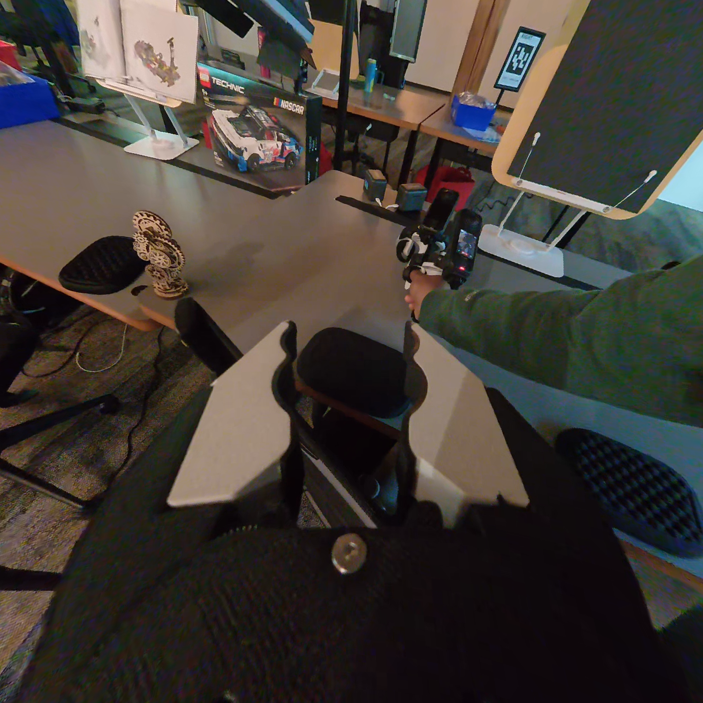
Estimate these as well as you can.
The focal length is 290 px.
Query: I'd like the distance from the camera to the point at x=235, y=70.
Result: 80.9 centimetres
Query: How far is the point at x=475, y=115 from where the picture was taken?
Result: 169.4 centimetres
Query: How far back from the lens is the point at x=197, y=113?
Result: 326.9 centimetres
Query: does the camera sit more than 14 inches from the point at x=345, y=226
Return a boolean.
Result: true
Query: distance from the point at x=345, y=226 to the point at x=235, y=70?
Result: 54.8 centimetres
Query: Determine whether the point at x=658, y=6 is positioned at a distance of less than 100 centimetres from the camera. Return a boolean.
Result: true
